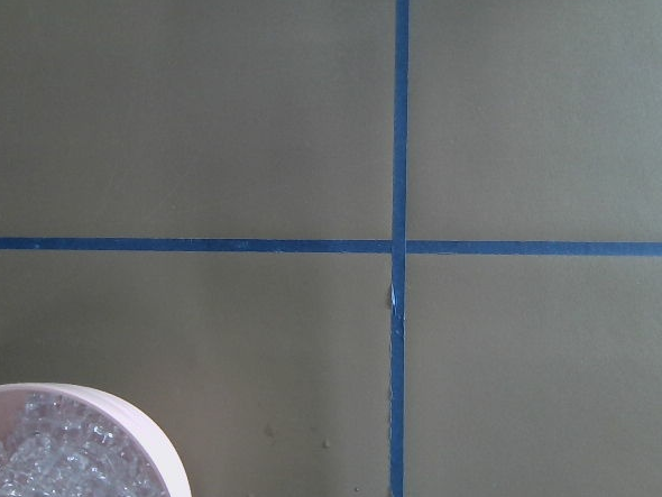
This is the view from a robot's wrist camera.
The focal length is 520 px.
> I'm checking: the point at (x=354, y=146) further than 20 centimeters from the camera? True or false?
true
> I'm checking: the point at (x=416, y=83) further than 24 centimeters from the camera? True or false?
true
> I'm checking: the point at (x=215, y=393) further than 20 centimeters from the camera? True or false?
true
